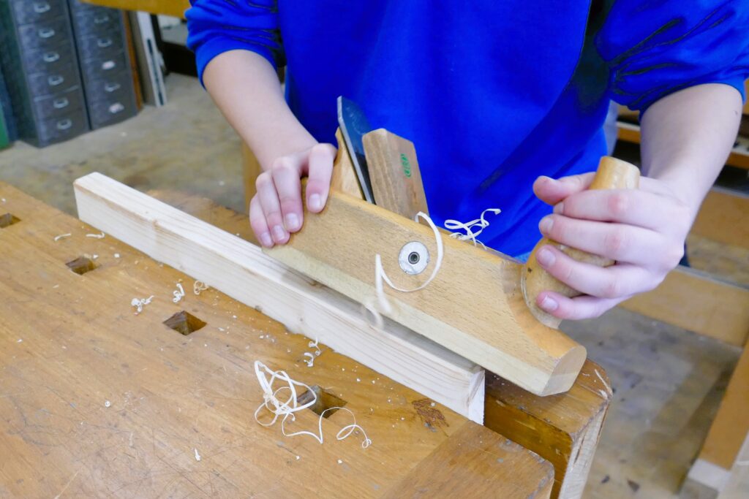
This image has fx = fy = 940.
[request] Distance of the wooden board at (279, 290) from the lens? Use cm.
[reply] 68
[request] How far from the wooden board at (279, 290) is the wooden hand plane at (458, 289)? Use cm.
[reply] 15
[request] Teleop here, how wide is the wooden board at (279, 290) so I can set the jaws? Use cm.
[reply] 4
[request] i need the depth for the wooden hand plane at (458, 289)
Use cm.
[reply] 60
